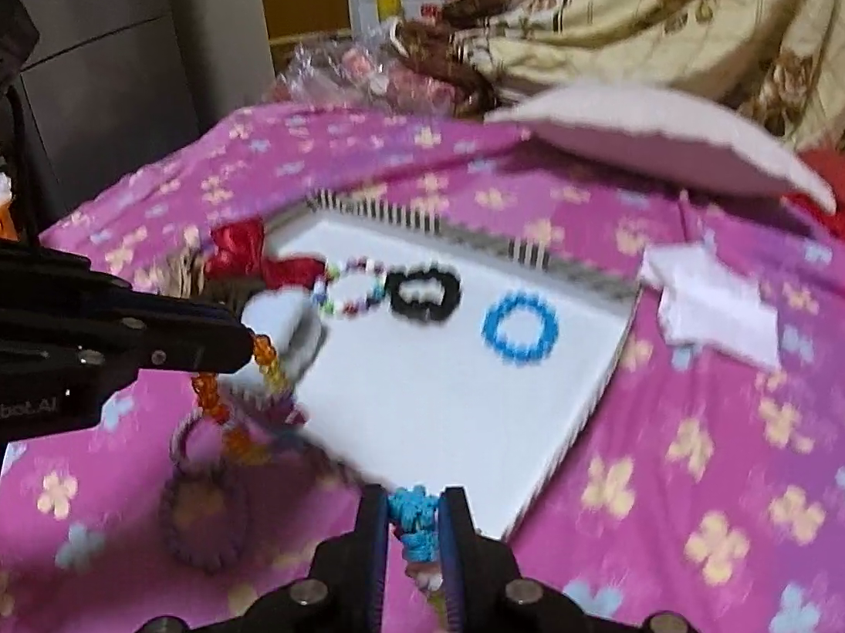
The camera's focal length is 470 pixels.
Not the length, the width: how wide is the black scrunchie? -> 5.7 cm.
checking depth order, the black scrunchie or the pink pillow at x=690, y=141 nearer the camera? -> The black scrunchie.
